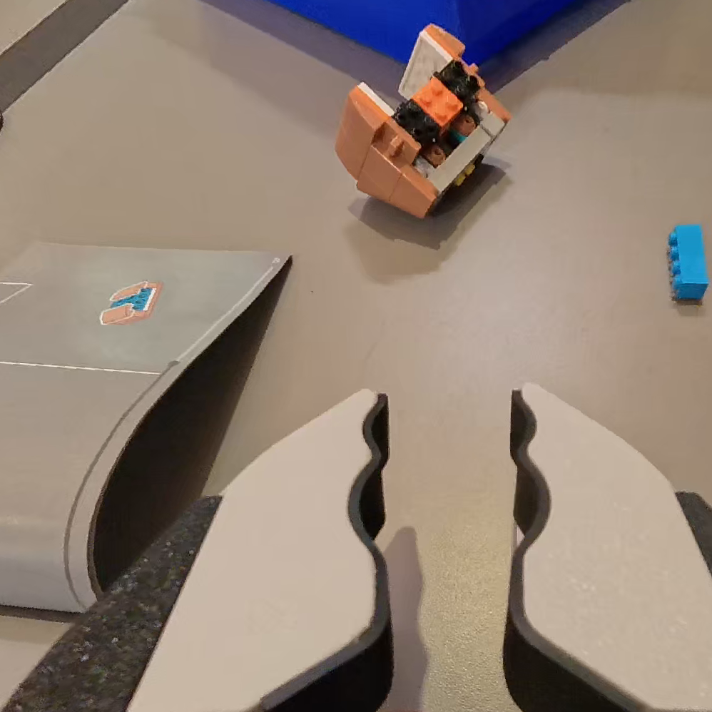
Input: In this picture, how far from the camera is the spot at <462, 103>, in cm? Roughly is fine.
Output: About 25 centimetres.
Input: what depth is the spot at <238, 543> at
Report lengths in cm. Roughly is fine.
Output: About 8 centimetres.
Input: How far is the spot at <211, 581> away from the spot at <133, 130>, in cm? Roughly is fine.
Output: About 33 centimetres.
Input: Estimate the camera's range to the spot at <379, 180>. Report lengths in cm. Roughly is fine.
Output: About 25 centimetres.
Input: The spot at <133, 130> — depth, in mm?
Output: About 358 millimetres.
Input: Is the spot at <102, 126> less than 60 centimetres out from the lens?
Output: Yes.
